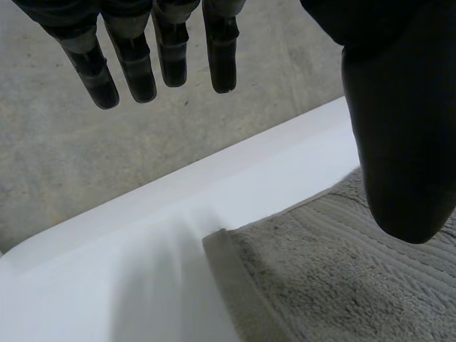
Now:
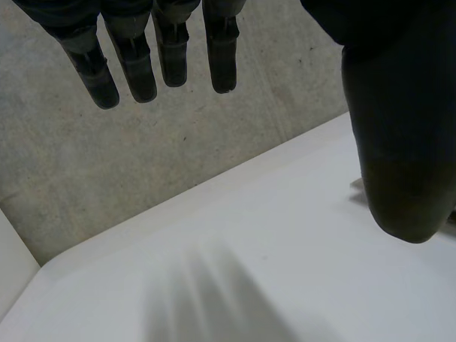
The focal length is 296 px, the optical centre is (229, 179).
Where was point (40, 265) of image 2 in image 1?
[2, 252]
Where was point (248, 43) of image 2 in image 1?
out of view
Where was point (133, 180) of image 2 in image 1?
[122, 151]
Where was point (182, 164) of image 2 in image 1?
[181, 134]
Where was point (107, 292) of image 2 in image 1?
[91, 291]
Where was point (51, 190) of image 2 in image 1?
[17, 159]
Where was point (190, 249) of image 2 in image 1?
[204, 233]
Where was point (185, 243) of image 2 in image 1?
[196, 226]
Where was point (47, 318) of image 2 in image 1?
[4, 326]
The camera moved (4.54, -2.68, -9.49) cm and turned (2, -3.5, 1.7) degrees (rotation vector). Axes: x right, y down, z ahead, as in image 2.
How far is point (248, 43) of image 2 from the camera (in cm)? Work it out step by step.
Match in image 1: out of view, so can't triangulate
Depth ~ 61.6 cm
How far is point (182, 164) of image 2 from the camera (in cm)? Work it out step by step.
Match in image 1: (181, 134)
Lens distortion: small
Corrected for the turn = (181, 134) rotated by (-2, 3.5, -1.7) degrees = (198, 146)
Shift in y = 146 - 164 = -18 px
Pixels from centre = 146 - 179 = -33 px
Depth = (focal length * move down - pixels from centre * move ahead) / shift = (296 * (-2.68) - (-33) * (-9.49)) / (-18) = (-793.28 - 313.17) / (-18) = -1106.45 / (-18) = 61.5 cm
